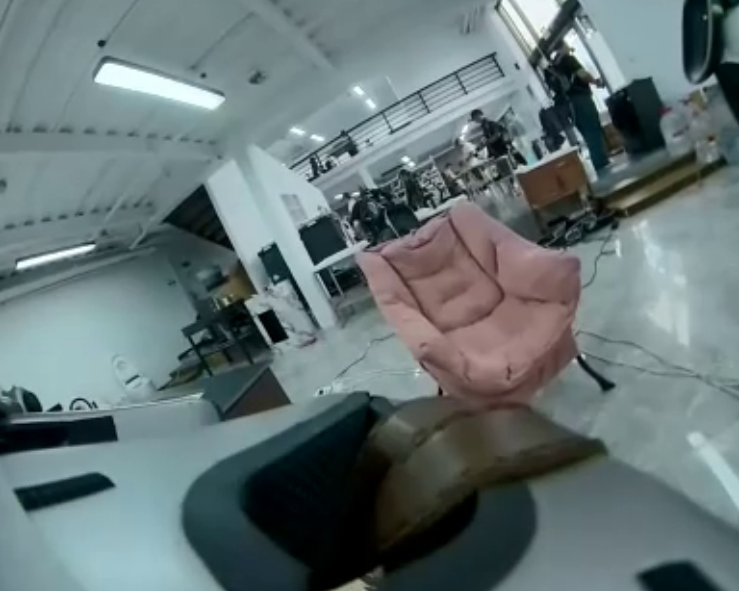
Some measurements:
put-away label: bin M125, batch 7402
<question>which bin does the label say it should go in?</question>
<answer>the label says it goes in bin M125.</answer>
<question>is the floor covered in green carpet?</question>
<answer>no, the floor is a shiny, light grey surface.</answer>
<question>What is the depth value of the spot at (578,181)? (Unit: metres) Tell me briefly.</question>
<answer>Around 2.21 meters.</answer>
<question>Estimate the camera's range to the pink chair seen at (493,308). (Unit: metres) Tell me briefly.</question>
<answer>It's roughly 1.13 meters from the lens.</answer>
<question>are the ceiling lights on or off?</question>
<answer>the ceiling lights are on.</answer>
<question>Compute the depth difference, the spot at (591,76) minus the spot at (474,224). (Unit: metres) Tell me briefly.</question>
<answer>By about 1.04 meters.</answer>
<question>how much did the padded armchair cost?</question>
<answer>can't tell from the photo</answer>
